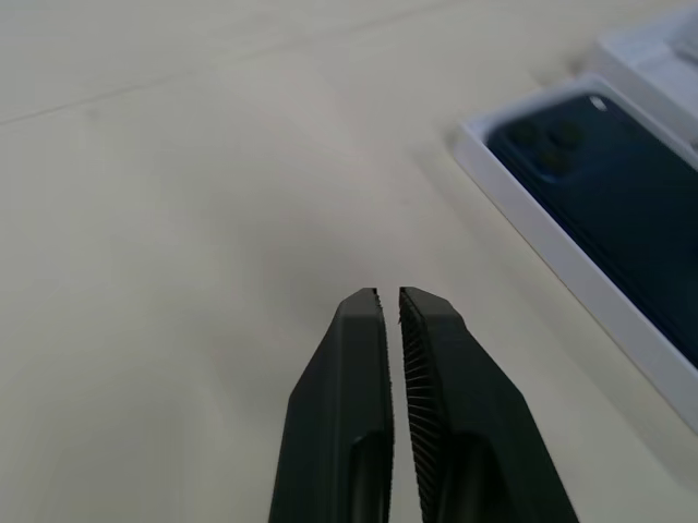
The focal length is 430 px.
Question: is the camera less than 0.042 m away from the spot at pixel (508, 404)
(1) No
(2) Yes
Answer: (1) No

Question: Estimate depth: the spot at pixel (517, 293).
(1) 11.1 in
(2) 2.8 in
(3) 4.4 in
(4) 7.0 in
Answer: (4) 7.0 in

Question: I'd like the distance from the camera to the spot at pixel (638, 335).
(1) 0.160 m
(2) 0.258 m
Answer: (1) 0.160 m

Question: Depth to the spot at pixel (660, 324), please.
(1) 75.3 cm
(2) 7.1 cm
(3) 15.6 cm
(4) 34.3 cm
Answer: (3) 15.6 cm

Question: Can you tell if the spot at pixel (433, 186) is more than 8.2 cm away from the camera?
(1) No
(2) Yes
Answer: (2) Yes

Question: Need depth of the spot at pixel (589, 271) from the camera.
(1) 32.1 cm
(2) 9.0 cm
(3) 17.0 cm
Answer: (3) 17.0 cm

